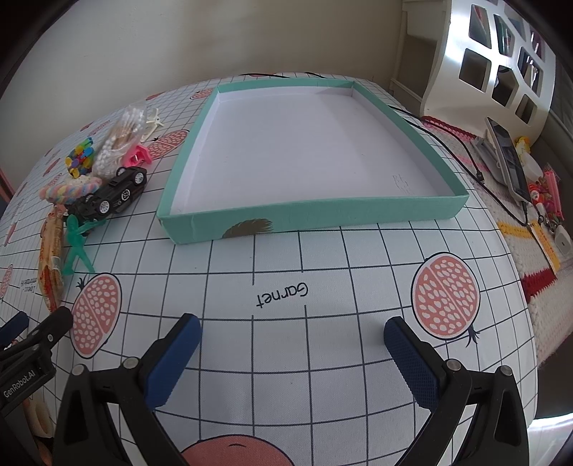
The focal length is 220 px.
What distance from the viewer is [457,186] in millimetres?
143

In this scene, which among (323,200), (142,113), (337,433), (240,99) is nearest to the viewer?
(337,433)

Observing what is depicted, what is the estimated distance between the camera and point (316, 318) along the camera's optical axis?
11.7cm

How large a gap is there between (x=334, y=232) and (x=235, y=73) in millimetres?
588

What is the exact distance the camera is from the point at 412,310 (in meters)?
0.12

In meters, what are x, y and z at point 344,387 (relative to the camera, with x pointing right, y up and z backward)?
(0.028, -0.069, -0.097)

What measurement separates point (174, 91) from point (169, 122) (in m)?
0.24

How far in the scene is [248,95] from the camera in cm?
28.2

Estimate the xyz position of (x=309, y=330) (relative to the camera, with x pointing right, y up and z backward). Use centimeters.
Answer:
(1.0, -4.1, -11.4)

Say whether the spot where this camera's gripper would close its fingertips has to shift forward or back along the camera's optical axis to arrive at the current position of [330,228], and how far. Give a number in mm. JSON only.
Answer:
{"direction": "forward", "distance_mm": 20}

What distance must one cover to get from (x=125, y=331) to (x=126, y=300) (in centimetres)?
2.2

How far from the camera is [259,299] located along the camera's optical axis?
0.12 meters

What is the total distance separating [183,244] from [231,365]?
0.289 ft

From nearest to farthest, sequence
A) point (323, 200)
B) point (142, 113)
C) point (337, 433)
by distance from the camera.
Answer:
point (337, 433) → point (323, 200) → point (142, 113)

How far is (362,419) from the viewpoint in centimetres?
8.7

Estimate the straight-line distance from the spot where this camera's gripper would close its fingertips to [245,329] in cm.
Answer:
3.1

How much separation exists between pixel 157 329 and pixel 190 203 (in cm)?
10.0

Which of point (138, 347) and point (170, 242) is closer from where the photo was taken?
point (138, 347)

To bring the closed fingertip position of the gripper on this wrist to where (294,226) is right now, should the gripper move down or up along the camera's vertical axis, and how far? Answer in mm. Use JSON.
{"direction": "up", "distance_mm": 54}

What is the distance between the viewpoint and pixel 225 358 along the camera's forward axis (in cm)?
10.5

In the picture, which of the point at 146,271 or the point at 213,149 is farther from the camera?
the point at 213,149

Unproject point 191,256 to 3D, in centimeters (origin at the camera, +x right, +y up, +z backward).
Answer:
(-6.6, -0.2, -13.7)

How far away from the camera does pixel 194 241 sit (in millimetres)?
137

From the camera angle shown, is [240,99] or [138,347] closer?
[138,347]

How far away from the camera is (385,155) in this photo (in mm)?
198

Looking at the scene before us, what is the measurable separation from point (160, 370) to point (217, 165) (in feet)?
0.57

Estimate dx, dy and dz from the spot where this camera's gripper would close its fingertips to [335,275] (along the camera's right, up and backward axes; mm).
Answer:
(26, 23, -2)
